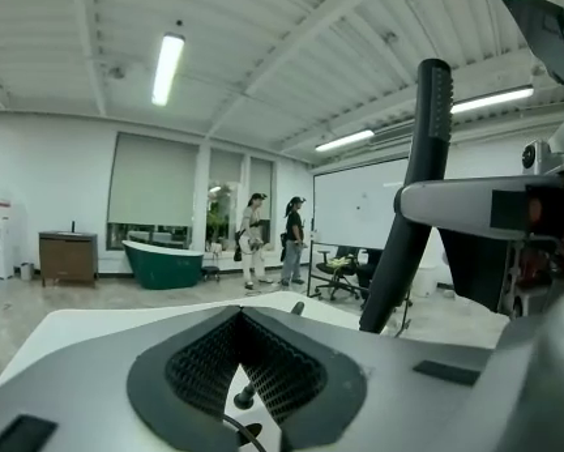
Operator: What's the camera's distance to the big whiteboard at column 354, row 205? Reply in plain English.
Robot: The big whiteboard at column 354, row 205 has a depth from the camera of 2.166 metres.
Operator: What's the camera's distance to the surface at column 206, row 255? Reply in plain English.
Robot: The surface at column 206, row 255 has a depth from the camera of 3.504 metres.
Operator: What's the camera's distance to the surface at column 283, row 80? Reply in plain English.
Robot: The surface at column 283, row 80 has a depth from the camera of 2.141 metres.
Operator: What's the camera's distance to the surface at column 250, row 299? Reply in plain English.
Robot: The surface at column 250, row 299 has a depth from the camera of 1.199 metres.
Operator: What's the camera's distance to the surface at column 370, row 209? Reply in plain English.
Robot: The surface at column 370, row 209 has a depth from the camera of 2.033 metres.
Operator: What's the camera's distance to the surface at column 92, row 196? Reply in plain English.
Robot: The surface at column 92, row 196 has a depth from the camera of 2.194 metres.
